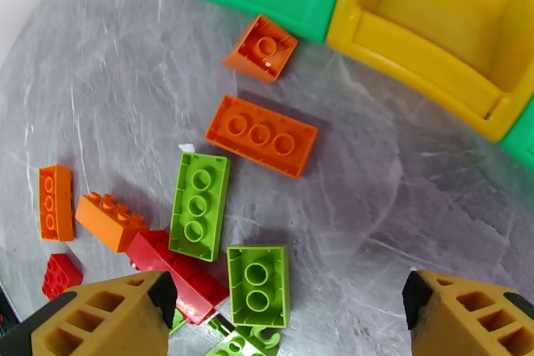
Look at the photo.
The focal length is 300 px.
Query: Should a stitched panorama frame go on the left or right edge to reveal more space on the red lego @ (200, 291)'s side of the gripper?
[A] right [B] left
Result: [B]
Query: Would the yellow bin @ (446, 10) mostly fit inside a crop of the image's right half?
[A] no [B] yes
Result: [B]
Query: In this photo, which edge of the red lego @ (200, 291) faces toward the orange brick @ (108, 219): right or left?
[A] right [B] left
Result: [B]
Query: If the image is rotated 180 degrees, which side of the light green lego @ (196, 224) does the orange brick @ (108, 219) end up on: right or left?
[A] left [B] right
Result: [B]
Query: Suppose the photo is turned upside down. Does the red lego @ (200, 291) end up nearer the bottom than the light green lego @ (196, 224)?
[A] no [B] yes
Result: [A]
